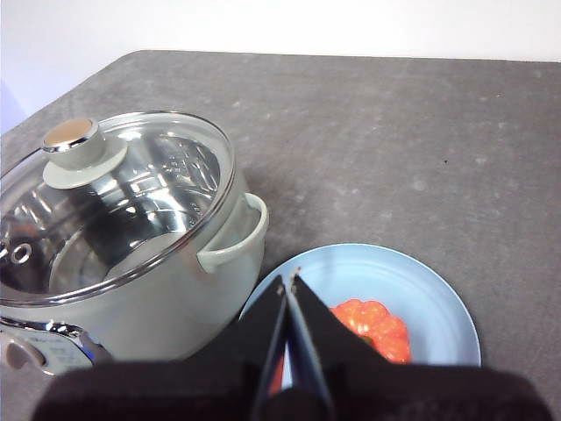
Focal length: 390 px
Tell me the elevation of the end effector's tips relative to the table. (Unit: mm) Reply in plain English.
I'd estimate 225 mm.
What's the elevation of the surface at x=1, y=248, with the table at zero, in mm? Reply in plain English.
Its height is 125 mm.
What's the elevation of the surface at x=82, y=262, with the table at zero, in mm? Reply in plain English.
Its height is 52 mm.
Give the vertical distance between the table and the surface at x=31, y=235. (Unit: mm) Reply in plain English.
It's 107 mm up.
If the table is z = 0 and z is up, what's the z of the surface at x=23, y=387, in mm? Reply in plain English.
It's 0 mm up.
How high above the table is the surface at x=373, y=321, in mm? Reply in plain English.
Its height is 56 mm.
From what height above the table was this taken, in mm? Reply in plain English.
It's 335 mm up.
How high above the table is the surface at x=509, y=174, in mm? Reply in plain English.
It's 0 mm up.
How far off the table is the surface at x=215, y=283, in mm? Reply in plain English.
Its height is 83 mm.
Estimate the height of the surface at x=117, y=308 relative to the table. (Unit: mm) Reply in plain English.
Its height is 117 mm.
